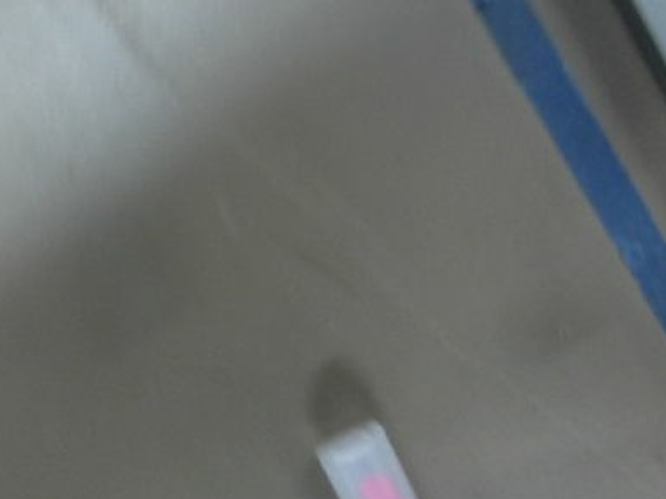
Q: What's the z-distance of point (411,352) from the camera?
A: 0.181 meters.
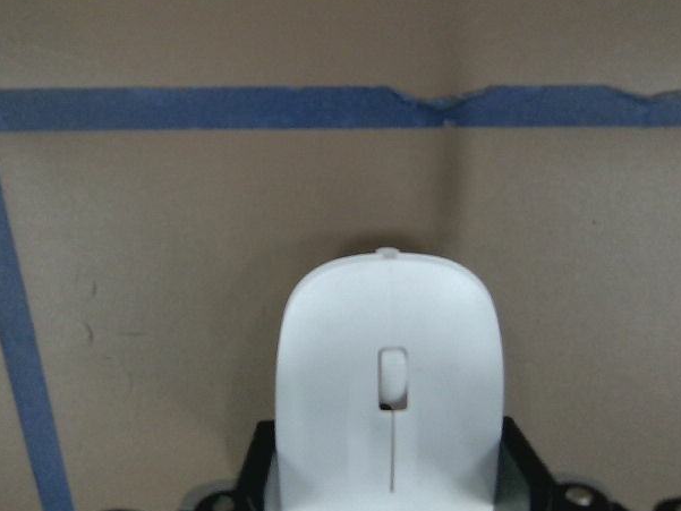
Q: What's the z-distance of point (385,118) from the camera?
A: 0.131 meters.
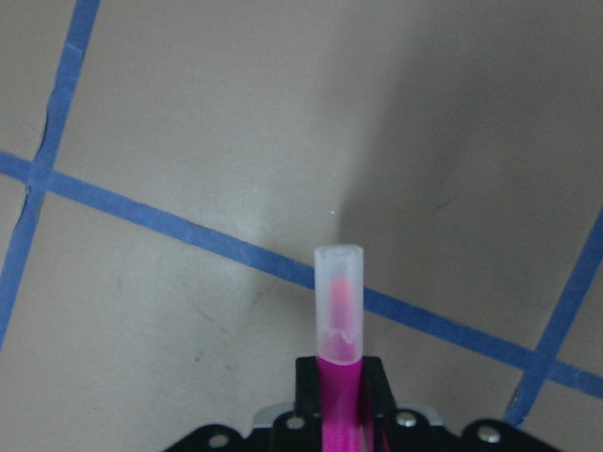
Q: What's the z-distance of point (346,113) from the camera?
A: 0.202 meters.
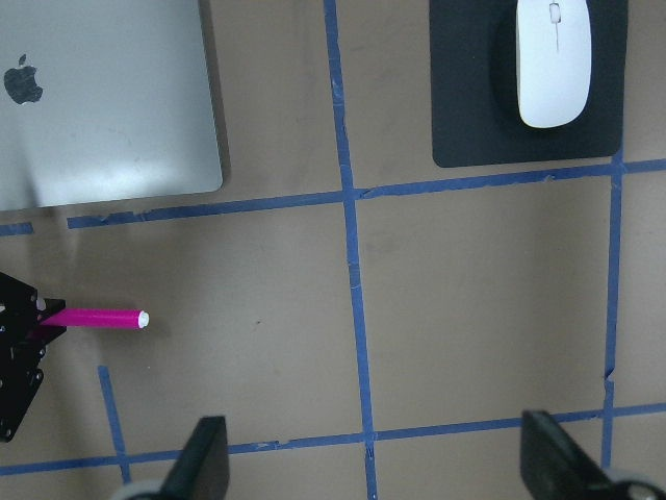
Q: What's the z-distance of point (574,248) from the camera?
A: 0.441 meters.
